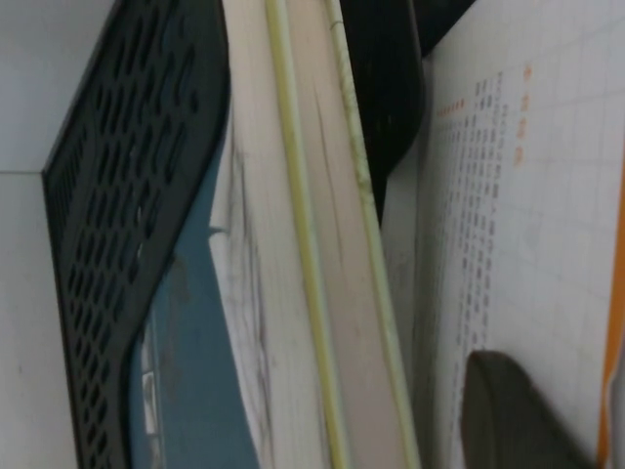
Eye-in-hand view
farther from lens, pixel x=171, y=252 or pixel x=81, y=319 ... pixel x=81, y=319
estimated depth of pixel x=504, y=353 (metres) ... 0.109
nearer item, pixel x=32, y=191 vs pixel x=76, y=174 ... pixel x=76, y=174
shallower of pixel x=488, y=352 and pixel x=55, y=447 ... pixel x=488, y=352
